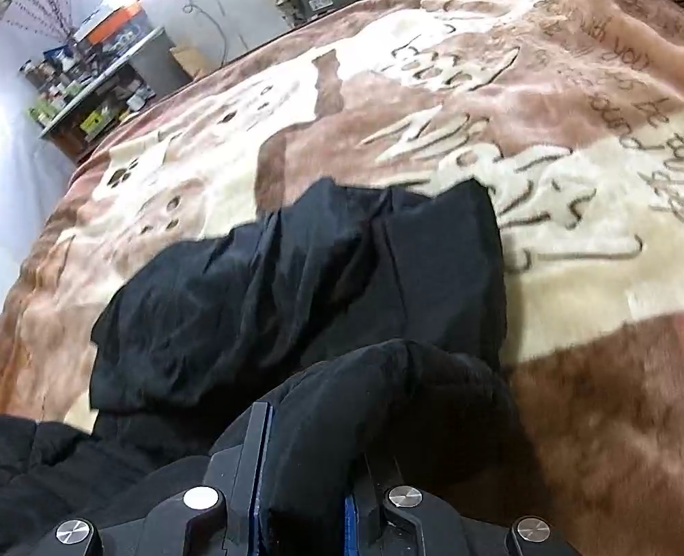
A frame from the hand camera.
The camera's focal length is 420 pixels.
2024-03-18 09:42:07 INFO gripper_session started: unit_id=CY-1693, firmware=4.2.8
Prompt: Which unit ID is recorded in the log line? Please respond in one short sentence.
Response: The recorded unit ID is CY-1693.

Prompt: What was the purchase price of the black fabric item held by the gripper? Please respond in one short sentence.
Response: The price of the black fabric item cannot be determined from the photo.

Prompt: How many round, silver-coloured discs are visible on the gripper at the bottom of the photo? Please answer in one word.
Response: Four

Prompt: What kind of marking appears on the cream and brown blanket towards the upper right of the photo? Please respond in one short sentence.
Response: The blanket bears cursive-style lettering in that area.

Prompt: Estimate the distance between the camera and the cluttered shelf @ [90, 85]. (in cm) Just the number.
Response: 161.1

